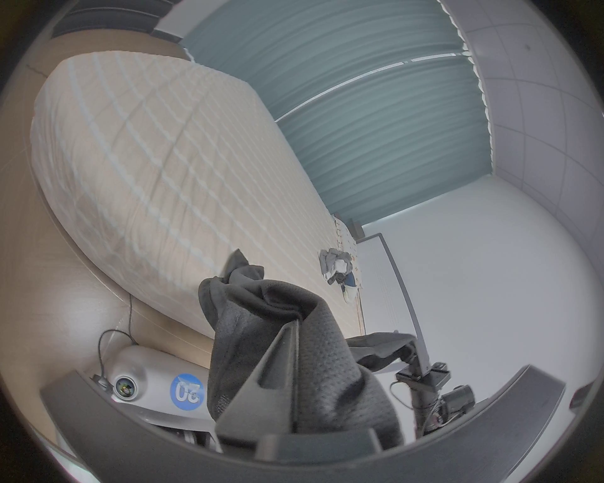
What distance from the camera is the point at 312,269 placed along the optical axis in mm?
764

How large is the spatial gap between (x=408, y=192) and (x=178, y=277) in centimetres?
235.7

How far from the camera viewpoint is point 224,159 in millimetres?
448

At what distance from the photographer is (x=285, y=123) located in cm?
149.0

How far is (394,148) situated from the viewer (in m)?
1.52

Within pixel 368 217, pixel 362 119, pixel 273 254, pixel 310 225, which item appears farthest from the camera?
pixel 368 217

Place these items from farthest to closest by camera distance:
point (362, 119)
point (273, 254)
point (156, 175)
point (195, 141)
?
point (362, 119)
point (273, 254)
point (195, 141)
point (156, 175)

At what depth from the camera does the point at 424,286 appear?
1.17 meters

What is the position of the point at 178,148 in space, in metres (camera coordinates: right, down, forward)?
(-0.290, -0.219, 0.298)

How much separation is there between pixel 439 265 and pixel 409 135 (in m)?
1.40

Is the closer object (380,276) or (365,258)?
(380,276)

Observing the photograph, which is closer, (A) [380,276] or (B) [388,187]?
(A) [380,276]

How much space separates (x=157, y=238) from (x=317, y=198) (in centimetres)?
139.6

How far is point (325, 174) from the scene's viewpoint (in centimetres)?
181.6

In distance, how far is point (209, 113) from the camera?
1.425 ft

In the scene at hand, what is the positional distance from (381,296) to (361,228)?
1056mm

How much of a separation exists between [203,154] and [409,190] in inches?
88.16

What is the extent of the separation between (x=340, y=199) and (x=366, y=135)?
0.82 metres

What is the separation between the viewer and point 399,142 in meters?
1.47

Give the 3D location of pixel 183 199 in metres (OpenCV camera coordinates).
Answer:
(-0.246, -0.088, 0.289)

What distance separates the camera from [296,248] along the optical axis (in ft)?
2.27

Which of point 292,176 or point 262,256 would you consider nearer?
point 262,256

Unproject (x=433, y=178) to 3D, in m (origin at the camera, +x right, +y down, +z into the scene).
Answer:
(1.683, -0.807, 1.650)
